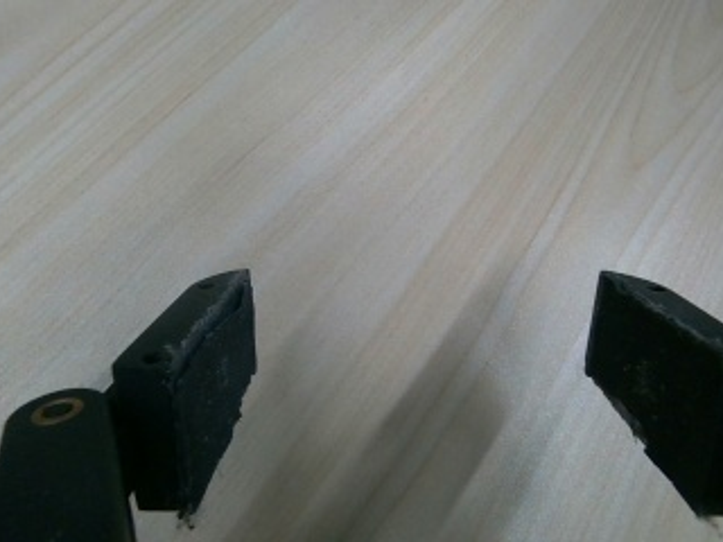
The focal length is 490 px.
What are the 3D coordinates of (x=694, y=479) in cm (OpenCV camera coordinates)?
(4.9, 3.1, 7.0)

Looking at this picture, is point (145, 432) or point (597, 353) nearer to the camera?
point (145, 432)

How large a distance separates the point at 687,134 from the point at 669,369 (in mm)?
125

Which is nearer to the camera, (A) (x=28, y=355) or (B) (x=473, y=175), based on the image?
(A) (x=28, y=355)

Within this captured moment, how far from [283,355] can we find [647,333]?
8.1 cm

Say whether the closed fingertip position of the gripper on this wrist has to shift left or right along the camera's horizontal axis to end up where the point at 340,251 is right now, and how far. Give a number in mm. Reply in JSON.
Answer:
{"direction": "left", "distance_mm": 20}

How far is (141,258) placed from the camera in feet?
0.420

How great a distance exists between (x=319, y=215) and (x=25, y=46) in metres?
0.099

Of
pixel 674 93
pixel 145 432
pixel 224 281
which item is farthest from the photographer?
pixel 674 93

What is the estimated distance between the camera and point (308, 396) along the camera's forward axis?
12.2 centimetres

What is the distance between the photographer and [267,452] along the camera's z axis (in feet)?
0.382

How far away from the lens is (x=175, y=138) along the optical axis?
140 mm

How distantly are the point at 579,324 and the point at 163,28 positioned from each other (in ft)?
0.502

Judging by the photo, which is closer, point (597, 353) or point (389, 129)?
point (597, 353)

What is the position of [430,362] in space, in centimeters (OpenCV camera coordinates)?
(1.8, 2.4, 12.8)

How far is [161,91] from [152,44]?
0.059ft

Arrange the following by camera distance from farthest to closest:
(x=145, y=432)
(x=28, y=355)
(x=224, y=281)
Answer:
(x=28, y=355) > (x=224, y=281) > (x=145, y=432)

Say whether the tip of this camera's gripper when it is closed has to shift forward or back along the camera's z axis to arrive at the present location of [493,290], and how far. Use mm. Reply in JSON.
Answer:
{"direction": "forward", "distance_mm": 23}

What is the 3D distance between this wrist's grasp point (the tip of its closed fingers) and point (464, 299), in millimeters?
26

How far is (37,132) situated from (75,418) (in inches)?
4.20

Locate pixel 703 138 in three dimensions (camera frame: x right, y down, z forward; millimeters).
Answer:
(118, -46, 163)

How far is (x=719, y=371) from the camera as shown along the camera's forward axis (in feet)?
0.215

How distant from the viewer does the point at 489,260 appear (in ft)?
0.457

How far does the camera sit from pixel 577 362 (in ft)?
0.434

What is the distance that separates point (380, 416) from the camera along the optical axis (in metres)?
0.122

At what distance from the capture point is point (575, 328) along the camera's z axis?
135 mm

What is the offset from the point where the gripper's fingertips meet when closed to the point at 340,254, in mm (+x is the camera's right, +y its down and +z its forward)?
(-20, -12, 22)
